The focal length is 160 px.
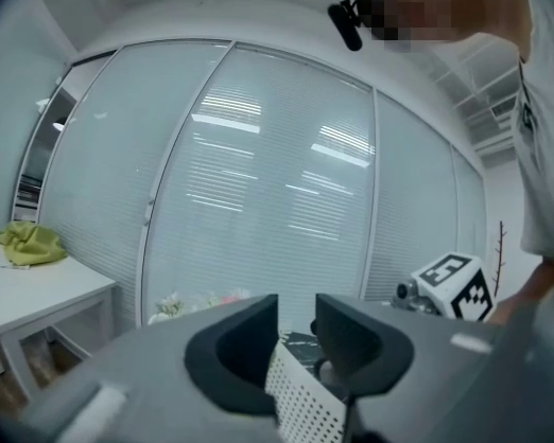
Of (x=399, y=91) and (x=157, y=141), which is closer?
(x=157, y=141)

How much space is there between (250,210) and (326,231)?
399 millimetres

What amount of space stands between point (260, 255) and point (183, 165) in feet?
1.936

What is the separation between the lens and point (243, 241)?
0.746 m

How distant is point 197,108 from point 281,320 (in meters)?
1.235

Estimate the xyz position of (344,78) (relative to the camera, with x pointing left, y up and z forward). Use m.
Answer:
(-0.494, 1.094, 0.899)

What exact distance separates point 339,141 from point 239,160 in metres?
0.593

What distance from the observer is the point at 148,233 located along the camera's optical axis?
66.7cm

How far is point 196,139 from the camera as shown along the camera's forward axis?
0.734m

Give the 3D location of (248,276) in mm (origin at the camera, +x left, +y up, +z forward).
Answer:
(136, -261, 739)

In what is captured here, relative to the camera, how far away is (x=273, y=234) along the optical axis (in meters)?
0.768

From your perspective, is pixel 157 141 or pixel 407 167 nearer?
pixel 157 141

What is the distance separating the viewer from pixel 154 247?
2.209 ft

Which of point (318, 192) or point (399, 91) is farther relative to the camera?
point (399, 91)

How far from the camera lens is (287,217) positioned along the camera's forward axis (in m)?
0.782

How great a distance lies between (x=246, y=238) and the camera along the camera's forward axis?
748 millimetres

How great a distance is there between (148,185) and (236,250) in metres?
0.548

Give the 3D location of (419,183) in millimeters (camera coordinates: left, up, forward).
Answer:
(-1070, 283, 920)

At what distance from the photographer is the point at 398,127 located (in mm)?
927

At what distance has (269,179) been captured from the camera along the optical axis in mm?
781

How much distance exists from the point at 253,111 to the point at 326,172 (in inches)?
21.26
